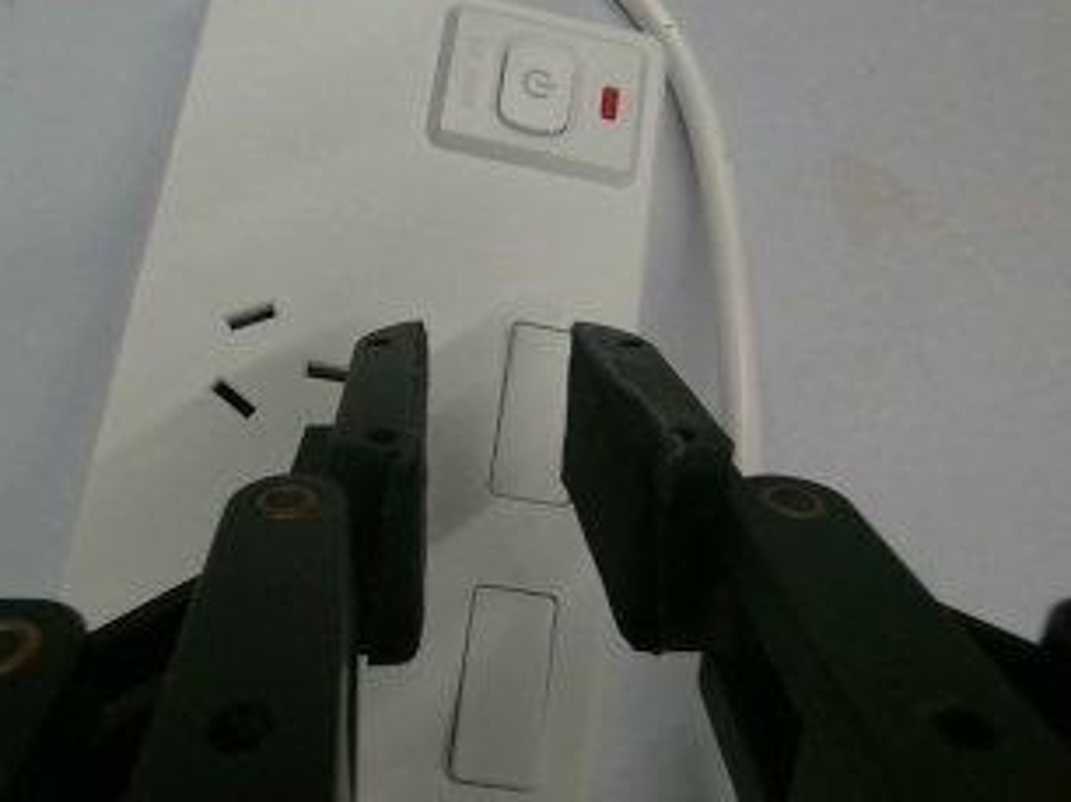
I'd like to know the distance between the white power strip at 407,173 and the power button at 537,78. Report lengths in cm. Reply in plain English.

Just about 3.0 centimetres.

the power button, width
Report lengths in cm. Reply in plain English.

Just about 1.4 centimetres.

